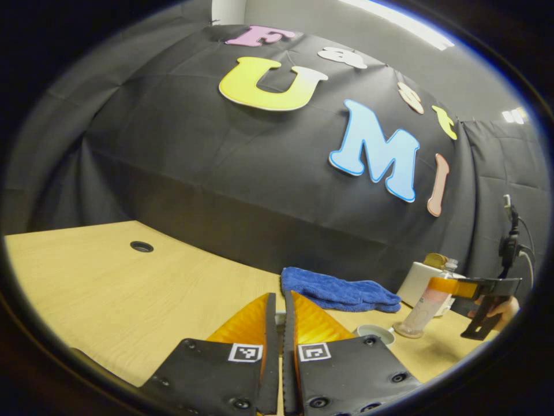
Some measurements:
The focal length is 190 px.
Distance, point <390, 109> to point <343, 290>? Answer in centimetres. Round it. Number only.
80
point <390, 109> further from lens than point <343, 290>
yes
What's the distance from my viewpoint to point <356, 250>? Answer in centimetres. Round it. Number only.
54
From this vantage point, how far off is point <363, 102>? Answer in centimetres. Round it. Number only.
55
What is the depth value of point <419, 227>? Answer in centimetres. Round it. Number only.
57
